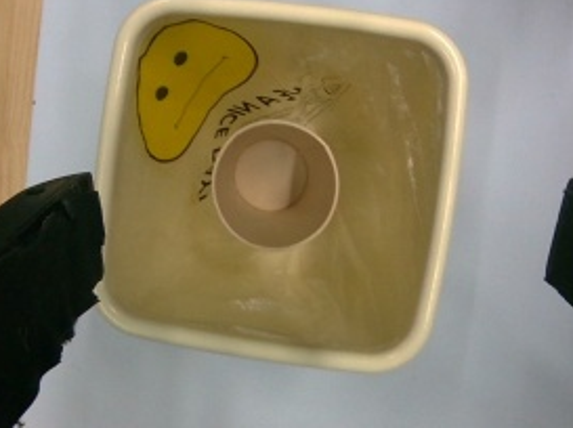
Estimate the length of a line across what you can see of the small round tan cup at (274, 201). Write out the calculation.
Actual size ≈ 8.4 cm
Endpoints: (274, 120), (274, 246)
Size in the image = 246 − 120 = 126 px
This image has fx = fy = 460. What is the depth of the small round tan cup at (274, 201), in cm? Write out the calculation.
Depth = focal length × actual size ÷ size in the image = 460 × 8.4 ÷ 126 = 30.7 cm
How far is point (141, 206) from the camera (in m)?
0.240
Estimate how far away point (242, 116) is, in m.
0.302
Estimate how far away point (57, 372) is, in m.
0.366
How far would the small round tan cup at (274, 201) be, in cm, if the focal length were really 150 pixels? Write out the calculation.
Depth = focal length × actual size ÷ size in the image = 150 × 8.4 ÷ 126 = 10.0 cm
